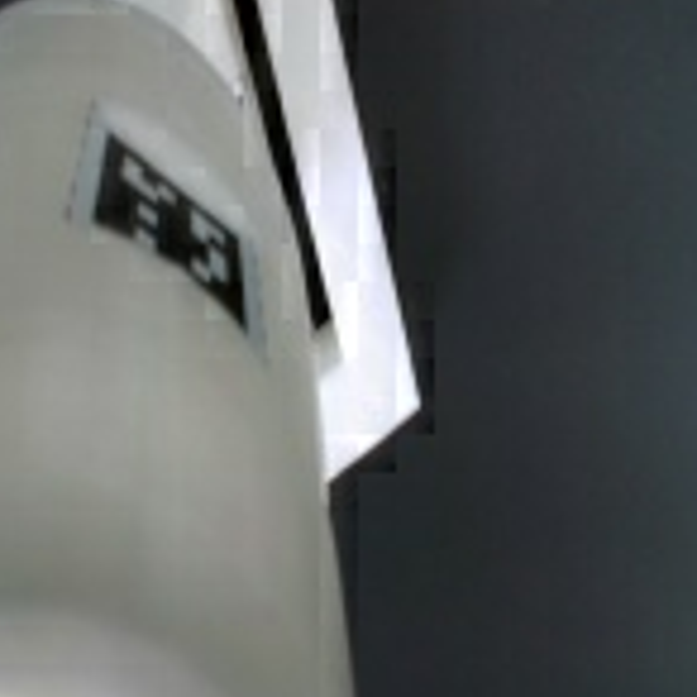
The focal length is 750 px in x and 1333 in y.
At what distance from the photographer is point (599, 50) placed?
0.894 feet

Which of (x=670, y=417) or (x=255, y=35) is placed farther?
(x=670, y=417)

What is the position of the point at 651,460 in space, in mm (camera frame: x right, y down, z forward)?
(116, 24, 301)

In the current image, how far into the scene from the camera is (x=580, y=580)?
0.999ft

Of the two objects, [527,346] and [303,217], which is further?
[527,346]

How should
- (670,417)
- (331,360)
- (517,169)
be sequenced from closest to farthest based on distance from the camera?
1. (331,360)
2. (517,169)
3. (670,417)

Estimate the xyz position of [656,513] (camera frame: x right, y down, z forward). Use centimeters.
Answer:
(11.9, 3.6, 30.4)

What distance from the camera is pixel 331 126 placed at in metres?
0.233

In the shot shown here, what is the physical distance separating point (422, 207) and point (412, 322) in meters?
0.024

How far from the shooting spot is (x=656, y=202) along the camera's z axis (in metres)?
0.284

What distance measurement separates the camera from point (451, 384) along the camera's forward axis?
0.932ft

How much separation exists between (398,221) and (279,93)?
0.051 m

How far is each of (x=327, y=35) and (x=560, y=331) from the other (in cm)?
11.4

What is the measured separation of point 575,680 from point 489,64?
0.473 feet

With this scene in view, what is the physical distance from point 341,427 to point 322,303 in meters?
0.029

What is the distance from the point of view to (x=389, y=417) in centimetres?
25.2

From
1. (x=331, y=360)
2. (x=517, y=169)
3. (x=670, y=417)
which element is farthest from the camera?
(x=670, y=417)

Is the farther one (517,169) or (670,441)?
(670,441)

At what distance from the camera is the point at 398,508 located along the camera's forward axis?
289 millimetres

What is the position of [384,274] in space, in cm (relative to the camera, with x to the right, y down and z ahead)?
(1.1, -1.3, 24.3)

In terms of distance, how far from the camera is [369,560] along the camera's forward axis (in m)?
0.290

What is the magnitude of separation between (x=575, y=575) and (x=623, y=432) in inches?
1.43

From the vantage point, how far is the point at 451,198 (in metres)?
0.273
